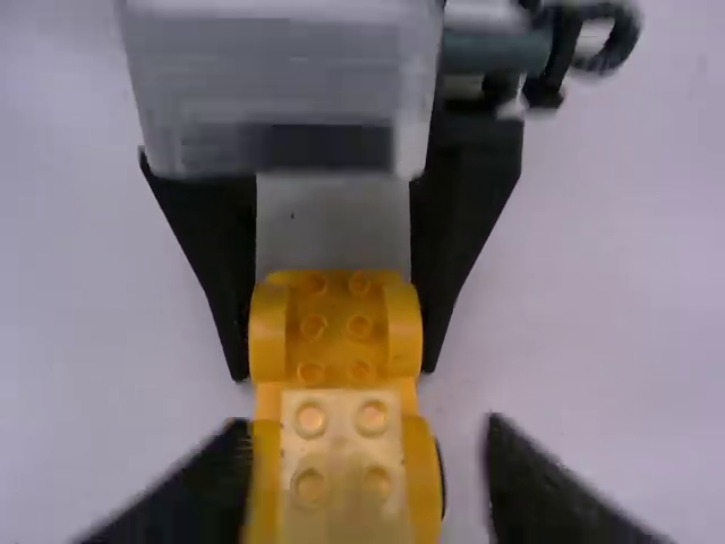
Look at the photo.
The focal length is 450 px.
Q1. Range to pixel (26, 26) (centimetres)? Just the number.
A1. 24.7

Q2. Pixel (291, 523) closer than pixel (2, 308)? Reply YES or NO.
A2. YES

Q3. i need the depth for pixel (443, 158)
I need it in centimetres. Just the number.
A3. 12.9

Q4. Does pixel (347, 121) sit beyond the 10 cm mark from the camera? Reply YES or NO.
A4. NO

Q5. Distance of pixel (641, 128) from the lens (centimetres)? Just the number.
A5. 25.0

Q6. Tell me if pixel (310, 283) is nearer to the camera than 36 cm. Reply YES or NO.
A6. YES

